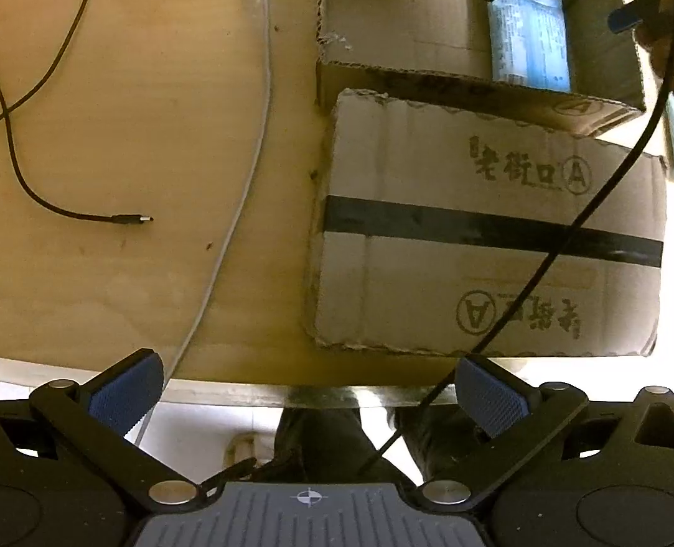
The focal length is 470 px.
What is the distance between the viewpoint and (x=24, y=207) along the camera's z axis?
11.25 inches

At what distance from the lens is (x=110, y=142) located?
0.293 meters

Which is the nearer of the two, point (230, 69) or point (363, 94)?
point (363, 94)

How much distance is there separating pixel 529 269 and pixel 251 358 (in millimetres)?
184

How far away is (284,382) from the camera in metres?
0.307

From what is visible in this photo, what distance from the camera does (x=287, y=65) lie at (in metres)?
0.306

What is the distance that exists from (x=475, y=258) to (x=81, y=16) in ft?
1.127

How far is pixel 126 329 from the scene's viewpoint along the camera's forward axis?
0.295 m

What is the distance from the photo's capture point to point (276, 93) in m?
0.305

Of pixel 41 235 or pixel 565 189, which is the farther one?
pixel 41 235

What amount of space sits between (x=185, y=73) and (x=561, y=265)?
0.279 m

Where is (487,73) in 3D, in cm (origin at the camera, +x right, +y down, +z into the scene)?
(11.7, -15.1, 31.9)

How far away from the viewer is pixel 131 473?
0.208ft

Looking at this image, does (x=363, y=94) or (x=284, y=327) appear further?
(x=284, y=327)

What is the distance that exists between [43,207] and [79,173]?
0.126 ft

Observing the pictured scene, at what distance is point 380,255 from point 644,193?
180 mm

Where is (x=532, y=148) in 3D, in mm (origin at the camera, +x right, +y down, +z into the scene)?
(110, -68, 236)

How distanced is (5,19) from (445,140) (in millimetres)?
377

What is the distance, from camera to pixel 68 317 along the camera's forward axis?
29.0 cm

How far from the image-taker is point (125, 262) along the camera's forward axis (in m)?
0.295

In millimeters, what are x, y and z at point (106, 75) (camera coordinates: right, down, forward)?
(-170, -147, 292)
